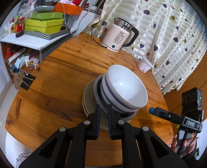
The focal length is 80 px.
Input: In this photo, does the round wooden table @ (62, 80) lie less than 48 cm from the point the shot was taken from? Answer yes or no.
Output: Yes
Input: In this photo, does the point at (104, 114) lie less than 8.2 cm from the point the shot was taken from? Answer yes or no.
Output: No
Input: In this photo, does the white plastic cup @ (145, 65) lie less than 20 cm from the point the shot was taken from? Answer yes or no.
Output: No
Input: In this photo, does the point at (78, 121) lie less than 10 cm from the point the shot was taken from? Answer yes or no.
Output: No
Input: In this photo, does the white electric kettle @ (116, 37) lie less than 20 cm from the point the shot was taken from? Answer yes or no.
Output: No
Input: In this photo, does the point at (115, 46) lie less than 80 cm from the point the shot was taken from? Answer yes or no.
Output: Yes
